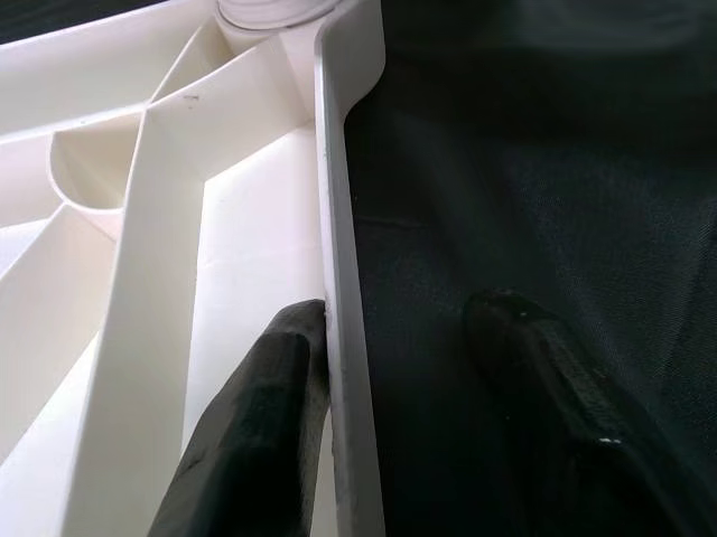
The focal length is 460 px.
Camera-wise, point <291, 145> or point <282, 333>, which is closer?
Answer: Point <282, 333>.
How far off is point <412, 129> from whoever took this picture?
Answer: 14.7 centimeters.
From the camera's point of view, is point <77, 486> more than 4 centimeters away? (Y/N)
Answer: Y.
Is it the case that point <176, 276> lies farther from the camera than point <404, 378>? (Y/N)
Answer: Y.
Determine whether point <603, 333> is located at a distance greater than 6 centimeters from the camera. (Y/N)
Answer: Y.
